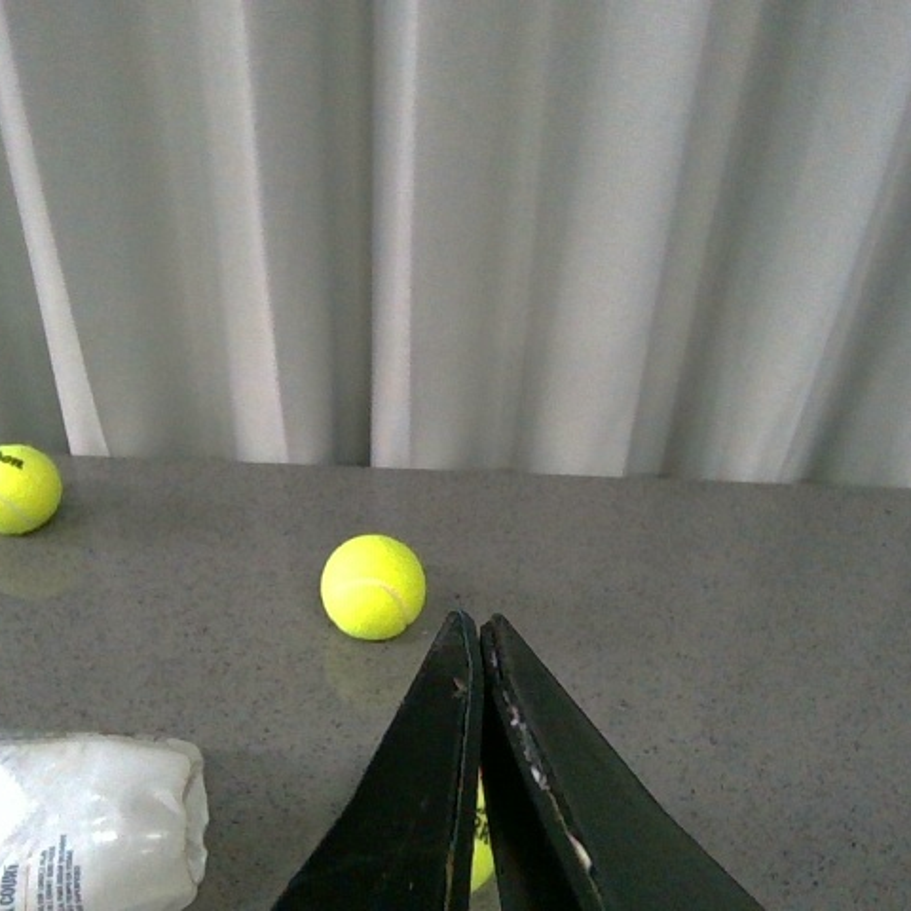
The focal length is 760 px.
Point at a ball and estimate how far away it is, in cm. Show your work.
Position in the image: (372, 579)
Edge pixels: (372, 536), (372, 640)
Size in pixels = 640 − 536 = 104 px
True size ≈ 6.7 cm
Depth = focal length × true size / size in pixels = 760 × 6.7 / 104 = 49.0 cm
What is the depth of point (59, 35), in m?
0.530
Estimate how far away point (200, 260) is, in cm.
64.5
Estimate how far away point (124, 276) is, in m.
0.638
